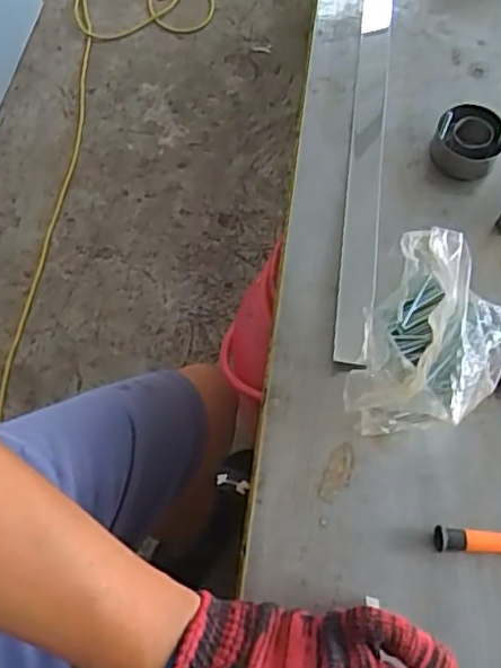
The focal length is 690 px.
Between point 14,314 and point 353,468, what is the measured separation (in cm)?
100.8

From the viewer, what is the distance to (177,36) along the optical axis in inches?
61.20

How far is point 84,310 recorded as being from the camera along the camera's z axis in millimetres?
1331

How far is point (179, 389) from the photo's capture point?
60.6 centimetres

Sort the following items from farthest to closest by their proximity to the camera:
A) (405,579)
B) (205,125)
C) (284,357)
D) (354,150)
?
(205,125)
(354,150)
(284,357)
(405,579)

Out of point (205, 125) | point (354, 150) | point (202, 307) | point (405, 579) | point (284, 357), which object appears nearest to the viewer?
point (405, 579)

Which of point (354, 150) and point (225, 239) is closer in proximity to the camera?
point (354, 150)

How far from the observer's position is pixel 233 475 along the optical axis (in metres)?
1.173

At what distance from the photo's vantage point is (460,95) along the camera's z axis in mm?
564

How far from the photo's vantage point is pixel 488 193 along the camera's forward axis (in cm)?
54.1

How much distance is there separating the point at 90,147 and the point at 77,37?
0.312m

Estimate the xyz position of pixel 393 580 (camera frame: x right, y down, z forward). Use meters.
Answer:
(0.087, 0.148, 0.443)

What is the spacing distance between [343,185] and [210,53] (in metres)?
1.137

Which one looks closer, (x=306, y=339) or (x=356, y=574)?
(x=356, y=574)

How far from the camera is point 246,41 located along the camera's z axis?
1.541 m

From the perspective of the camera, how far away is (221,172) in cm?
142.3

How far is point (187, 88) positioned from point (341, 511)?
1.258m

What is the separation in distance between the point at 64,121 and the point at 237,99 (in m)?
0.381

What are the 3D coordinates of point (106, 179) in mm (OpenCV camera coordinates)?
(-297, -318, 1409)

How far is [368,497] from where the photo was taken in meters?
0.456

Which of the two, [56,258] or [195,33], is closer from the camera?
[56,258]

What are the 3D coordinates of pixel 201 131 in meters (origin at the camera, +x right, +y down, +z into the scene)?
(-0.107, -0.440, 1.469)

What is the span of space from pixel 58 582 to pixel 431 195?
380 mm
